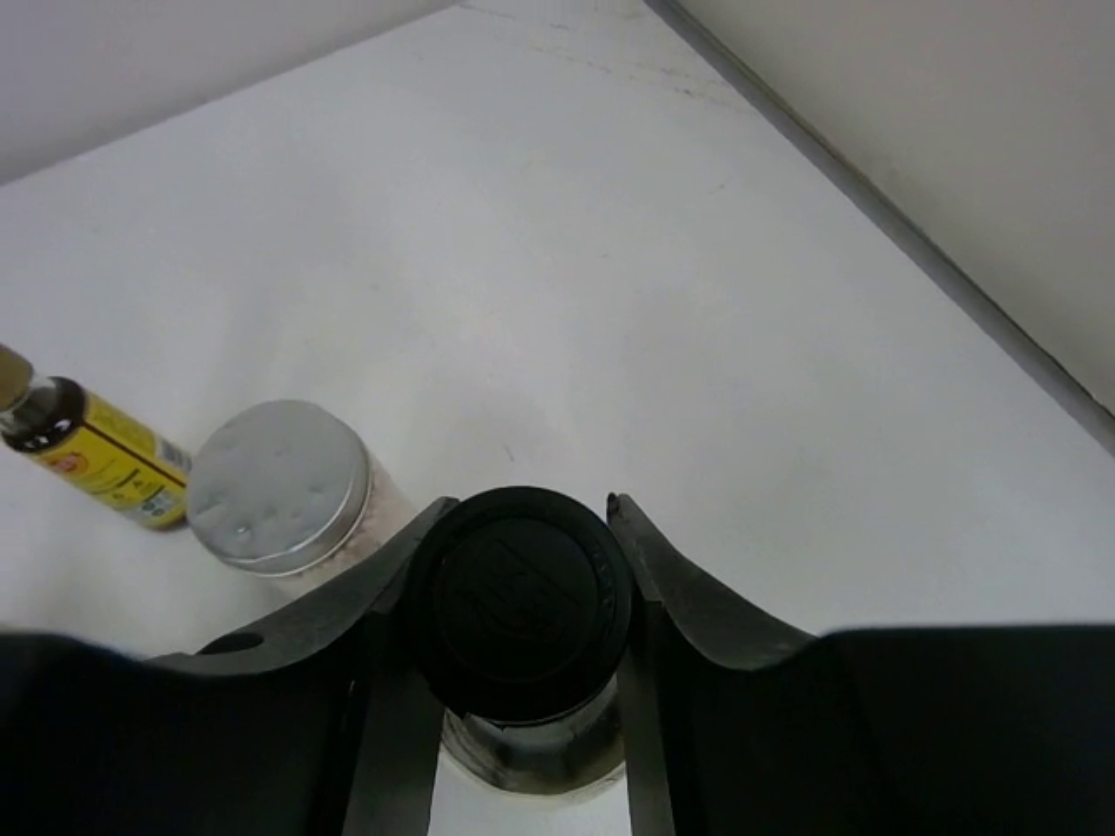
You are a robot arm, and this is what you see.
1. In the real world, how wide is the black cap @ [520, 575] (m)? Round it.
Approx. 0.03 m
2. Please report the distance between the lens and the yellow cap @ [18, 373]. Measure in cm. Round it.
Approx. 26 cm
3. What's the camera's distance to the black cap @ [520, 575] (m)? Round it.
Approx. 0.09 m
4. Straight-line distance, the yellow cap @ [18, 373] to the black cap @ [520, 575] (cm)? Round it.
Approx. 27 cm
